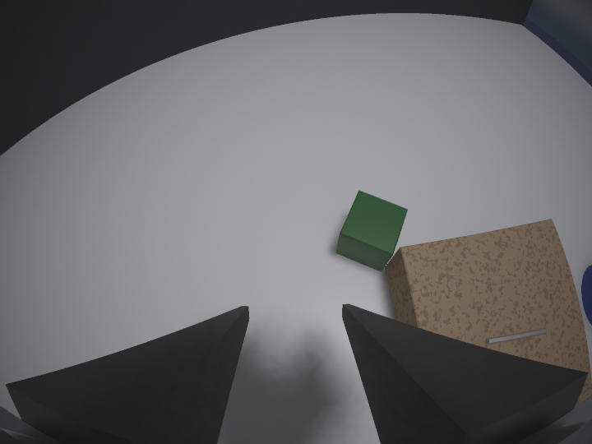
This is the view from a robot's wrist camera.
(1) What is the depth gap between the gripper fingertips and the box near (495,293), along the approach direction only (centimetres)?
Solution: 3.0 cm in the pointing direction.
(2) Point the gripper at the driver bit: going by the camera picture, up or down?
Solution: In the picture, down.
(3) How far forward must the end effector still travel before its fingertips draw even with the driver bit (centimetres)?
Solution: Approx. 0.9 cm.
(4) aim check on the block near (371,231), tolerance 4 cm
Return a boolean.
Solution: False
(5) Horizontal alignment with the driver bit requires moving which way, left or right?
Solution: Right, that's it.
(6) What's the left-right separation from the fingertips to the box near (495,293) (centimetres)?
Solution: For the box near (495,293): 14.1 cm to the right.
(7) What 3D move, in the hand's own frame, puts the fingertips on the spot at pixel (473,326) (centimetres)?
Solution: Approximately 11.8 cm to the right, 2.8 cm down and 2.2 cm forward.
